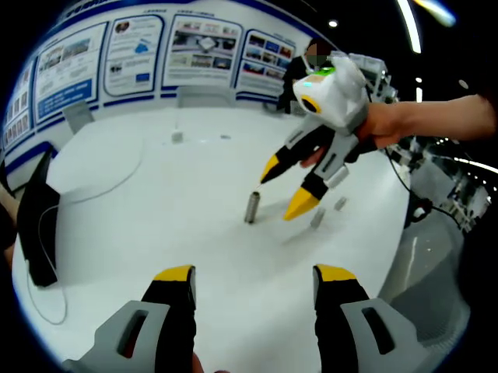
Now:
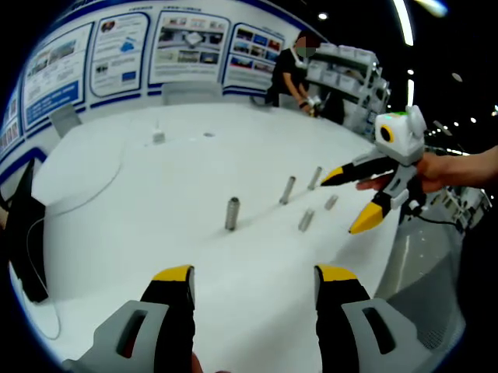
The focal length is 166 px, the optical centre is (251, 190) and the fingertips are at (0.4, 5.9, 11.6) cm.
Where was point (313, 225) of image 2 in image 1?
[324, 223]
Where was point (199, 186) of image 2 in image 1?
[218, 183]
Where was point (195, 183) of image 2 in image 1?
[214, 180]
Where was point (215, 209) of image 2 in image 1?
[231, 205]
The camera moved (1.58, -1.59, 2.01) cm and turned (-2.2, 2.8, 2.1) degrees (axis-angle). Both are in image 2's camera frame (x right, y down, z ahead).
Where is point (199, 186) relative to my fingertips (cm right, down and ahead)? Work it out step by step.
Same point in image 1: (218, 183)
Lens distortion: too large to triangulate
Depth: about 30.4 cm
Right of the camera: about -9.9 cm
Down from the camera: about -0.8 cm
Offset = (right, down, depth) - fingertips = (-9.9, -0.8, 30.4) - (0.4, 5.9, 11.6) = (-10.3, -6.7, 18.8) cm
Would the fingertips close on that exact spot? no
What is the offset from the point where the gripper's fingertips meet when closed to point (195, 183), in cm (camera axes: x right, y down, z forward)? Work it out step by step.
Same point in image 1: (214, 180)
Lens distortion: too large to triangulate
Depth: about 30.8 cm
Right of the camera: about -10.9 cm
Down from the camera: about -1.4 cm
Offset = (right, down, depth) - fingertips = (-10.9, -1.4, 30.8) - (0.4, 5.9, 11.6) = (-11.3, -7.3, 19.2) cm
Would the fingertips close on that exact spot? no
